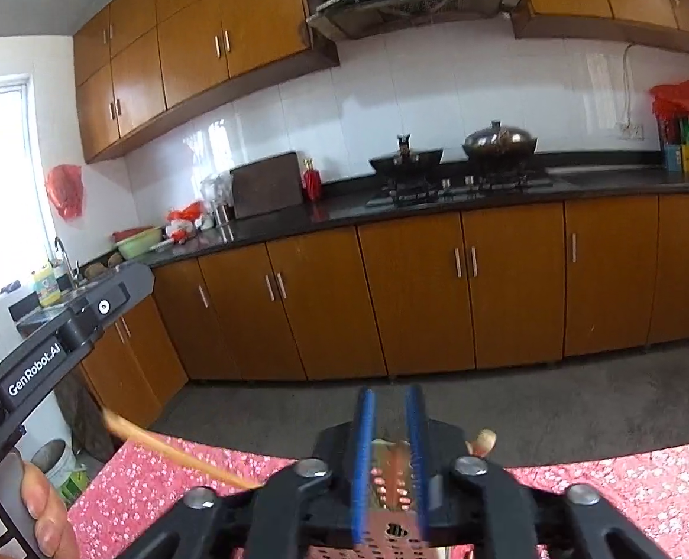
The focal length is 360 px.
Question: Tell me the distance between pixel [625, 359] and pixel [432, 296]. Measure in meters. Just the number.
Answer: 0.92

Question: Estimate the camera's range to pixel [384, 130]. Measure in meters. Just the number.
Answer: 1.69

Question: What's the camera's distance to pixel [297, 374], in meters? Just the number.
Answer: 1.65

